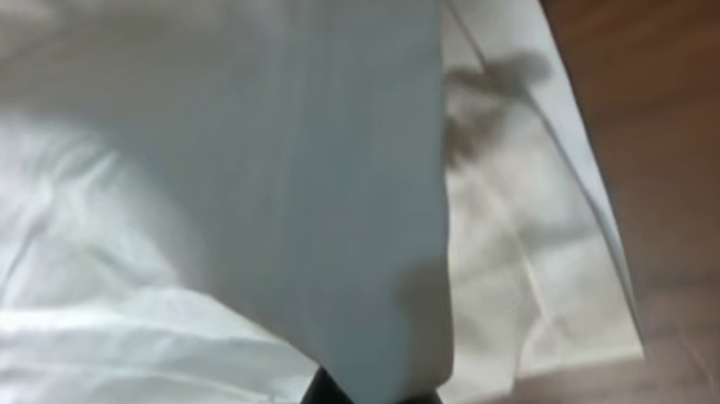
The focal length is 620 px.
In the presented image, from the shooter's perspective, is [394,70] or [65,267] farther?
[65,267]

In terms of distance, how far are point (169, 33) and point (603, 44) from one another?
0.414ft

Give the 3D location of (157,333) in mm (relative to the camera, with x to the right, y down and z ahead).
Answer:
(-74, 48, 229)

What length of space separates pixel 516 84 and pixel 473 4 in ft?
0.083

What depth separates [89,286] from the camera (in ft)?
0.735

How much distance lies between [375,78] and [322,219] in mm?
49

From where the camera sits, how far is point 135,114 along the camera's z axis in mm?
197

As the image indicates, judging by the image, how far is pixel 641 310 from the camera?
19.1cm

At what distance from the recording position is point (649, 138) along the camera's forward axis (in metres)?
0.170

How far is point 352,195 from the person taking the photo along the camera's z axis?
0.193 metres

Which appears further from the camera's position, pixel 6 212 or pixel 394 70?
pixel 6 212

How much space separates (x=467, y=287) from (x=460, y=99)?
0.062 meters

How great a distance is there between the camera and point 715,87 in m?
0.161

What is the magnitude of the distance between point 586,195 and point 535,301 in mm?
39

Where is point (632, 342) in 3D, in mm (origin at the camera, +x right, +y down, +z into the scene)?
(87, 45, 195)

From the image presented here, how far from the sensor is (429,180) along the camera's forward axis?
0.615 feet

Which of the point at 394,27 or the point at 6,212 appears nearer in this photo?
the point at 394,27

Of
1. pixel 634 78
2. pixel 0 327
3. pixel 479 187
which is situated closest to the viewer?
pixel 634 78

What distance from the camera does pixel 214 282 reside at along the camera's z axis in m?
0.215

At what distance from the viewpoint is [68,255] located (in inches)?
8.68

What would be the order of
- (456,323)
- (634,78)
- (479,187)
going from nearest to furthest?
(634,78), (479,187), (456,323)

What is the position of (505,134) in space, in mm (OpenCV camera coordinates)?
(42, -20, 177)

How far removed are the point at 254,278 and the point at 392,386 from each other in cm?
13.8
